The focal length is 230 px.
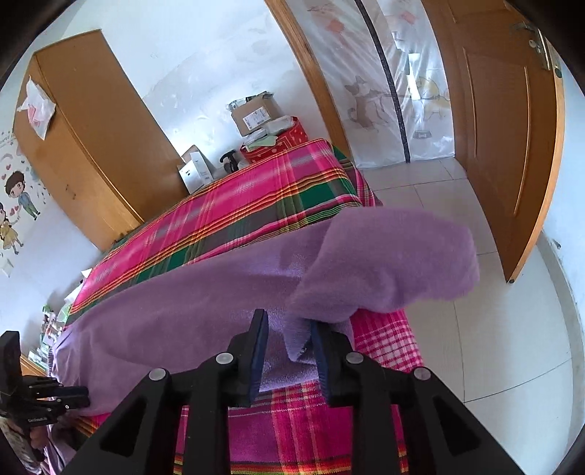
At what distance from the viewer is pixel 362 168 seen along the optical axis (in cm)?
143.9

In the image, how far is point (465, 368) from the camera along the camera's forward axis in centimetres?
50.4

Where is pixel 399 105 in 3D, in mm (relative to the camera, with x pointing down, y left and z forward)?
(-949, -688, 1046)

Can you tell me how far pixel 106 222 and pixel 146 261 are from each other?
115.1cm

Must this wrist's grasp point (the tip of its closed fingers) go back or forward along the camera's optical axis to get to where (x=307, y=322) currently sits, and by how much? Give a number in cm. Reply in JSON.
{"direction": "back", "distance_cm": 2.7}

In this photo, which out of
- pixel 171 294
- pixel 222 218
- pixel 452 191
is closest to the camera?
pixel 171 294

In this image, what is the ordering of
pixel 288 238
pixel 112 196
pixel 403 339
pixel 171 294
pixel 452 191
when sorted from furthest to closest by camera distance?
1. pixel 452 191
2. pixel 112 196
3. pixel 171 294
4. pixel 288 238
5. pixel 403 339

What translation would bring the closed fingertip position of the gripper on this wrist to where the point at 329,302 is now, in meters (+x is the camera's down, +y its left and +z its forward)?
(-0.016, -0.016, -0.032)

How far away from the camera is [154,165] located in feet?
3.580

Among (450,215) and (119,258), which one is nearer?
(119,258)

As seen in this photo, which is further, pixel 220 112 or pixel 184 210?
pixel 220 112

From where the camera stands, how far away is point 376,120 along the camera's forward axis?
45.78 inches

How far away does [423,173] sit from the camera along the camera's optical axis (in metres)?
1.185

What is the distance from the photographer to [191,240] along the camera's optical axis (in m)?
0.269

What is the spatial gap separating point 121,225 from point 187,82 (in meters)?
0.906

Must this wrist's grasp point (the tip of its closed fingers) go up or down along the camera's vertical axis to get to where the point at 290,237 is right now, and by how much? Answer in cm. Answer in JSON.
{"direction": "up", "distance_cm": 5.0}

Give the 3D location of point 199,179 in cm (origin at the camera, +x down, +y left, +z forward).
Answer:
(-46.9, 55.3, 124.2)

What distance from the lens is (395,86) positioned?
0.960m

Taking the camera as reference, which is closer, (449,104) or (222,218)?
(222,218)

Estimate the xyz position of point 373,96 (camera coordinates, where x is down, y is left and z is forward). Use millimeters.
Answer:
(-978, -515, 1047)

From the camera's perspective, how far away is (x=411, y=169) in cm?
125.9

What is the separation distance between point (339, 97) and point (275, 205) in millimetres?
1280

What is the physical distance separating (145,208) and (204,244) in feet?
3.506

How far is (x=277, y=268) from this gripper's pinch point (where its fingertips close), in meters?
0.041

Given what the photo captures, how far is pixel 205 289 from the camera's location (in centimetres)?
17.7

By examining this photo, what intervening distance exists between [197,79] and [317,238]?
4.287 ft

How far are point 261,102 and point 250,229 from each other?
0.973 metres
